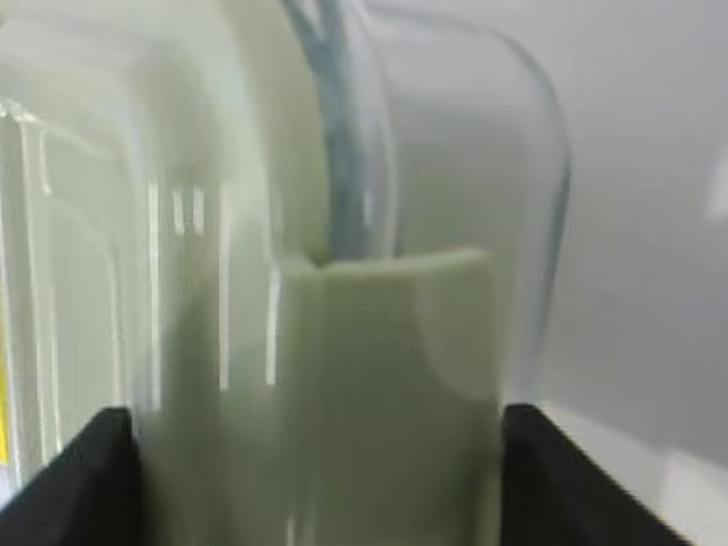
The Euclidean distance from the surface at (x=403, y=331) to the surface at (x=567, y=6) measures 6.4 cm.
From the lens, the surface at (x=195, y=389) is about 9.7 cm away.
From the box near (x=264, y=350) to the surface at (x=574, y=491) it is 3.5 cm.
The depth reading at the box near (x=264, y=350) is 8.8 cm.
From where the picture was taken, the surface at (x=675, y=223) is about 12.0 cm away.
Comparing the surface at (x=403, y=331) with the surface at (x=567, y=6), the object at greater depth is the surface at (x=567, y=6).
